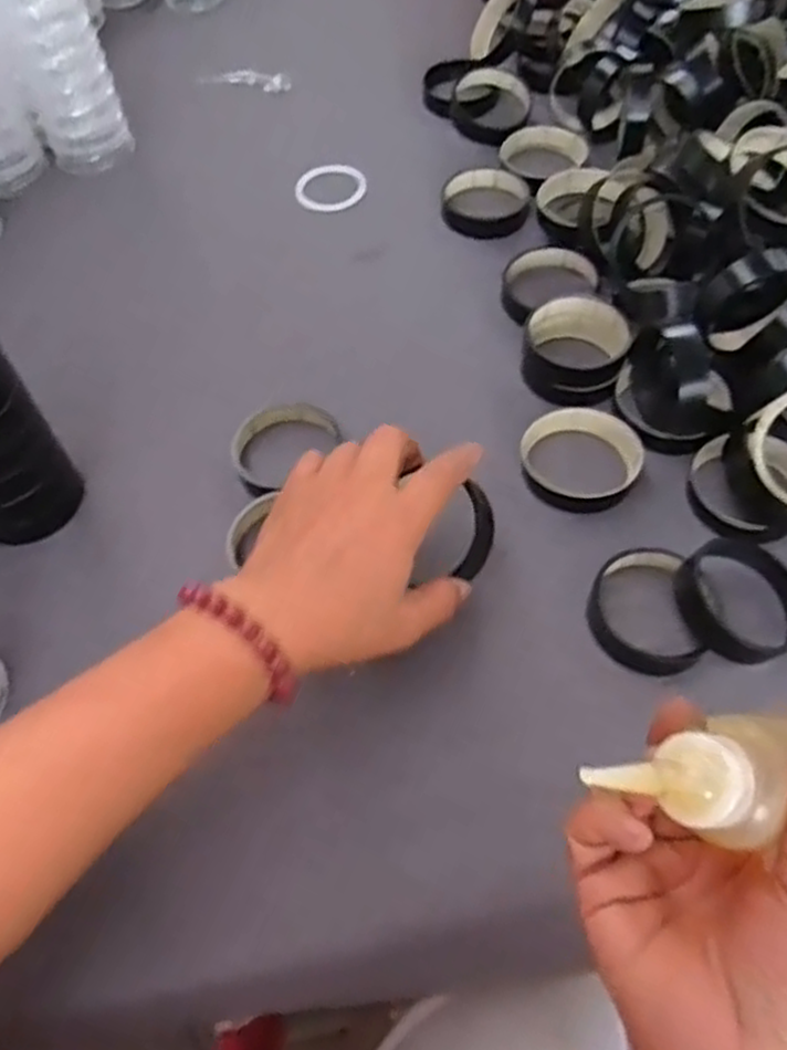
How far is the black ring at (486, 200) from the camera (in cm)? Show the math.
Edges: (441, 204), (531, 204)
Actual span ≈ 7.2 cm
Span in the image = 531 - 441 = 90 px
Focal length ≈ 810 px
Depth = focal length * actual span / span in the image = 810 * 7.2 / 90 = 64.8 cm
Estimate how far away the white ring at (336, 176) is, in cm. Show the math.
Edges: (294, 190), (367, 189)
Actual span ≈ 6.1 cm
Span in the image = sqrt((367 - 294)^2 + (190 - 189)^2) = 73 px
Depth = focal length * actual span / span in the image = 810 * 6.1 / 73 = 67.7 cm
